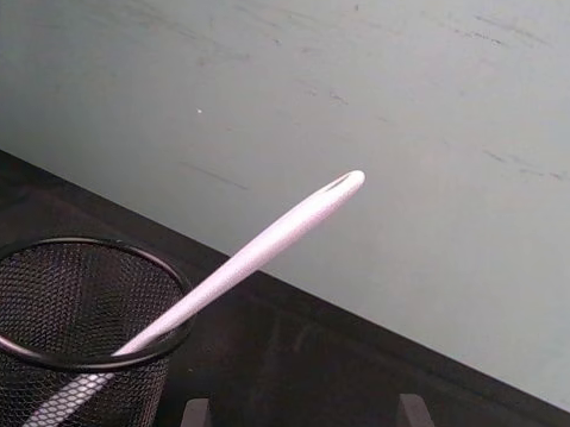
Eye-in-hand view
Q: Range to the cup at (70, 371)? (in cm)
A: It's roughly 15.6 cm from the lens.
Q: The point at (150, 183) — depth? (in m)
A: About 0.807 m from the camera.
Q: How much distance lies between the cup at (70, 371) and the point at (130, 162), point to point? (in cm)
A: Looks like 69.2 cm.
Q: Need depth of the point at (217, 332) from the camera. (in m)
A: I'd say 0.349 m.
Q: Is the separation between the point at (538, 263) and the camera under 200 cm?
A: Yes.
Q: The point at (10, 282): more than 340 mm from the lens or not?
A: No.
